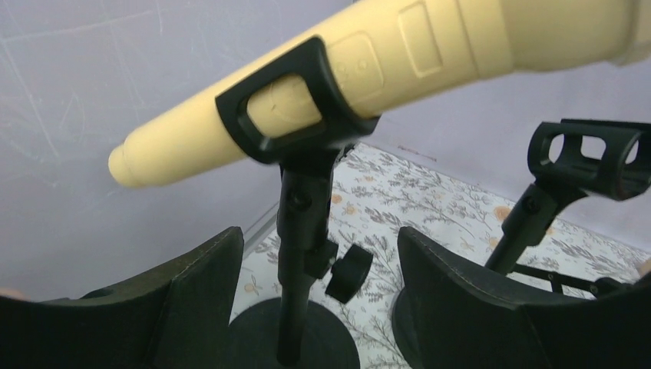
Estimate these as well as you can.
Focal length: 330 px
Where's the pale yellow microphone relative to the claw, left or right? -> The answer is right.
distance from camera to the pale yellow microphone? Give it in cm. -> The pale yellow microphone sits about 8 centimetres away.
